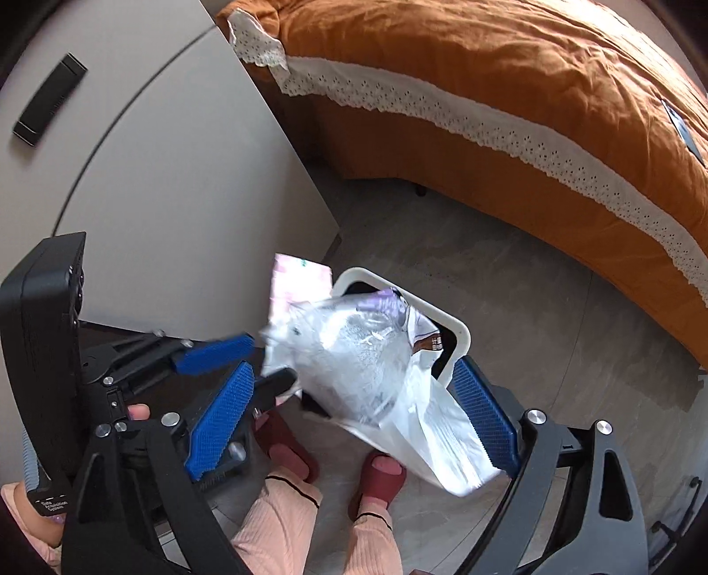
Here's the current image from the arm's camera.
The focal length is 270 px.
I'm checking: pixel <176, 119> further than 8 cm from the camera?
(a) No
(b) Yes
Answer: b
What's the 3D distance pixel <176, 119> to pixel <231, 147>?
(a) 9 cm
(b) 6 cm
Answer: a
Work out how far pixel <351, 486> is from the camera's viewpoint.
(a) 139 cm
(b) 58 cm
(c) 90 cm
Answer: b
